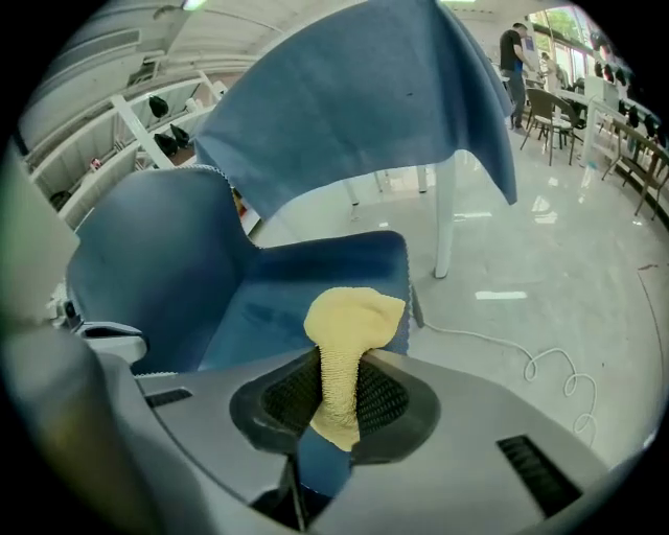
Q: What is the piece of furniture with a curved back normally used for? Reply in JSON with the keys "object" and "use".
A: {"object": "chair", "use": "sitting on"}
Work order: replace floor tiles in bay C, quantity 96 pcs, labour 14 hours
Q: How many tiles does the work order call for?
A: 96 pcs
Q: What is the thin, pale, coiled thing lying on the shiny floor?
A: A cable
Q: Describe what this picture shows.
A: A gripper holds a yellow knitted item in front of a blue chair in a bright workspace, with a person standing in the background.
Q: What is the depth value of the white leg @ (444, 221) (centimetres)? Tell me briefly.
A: Looks like 38.4 cm.
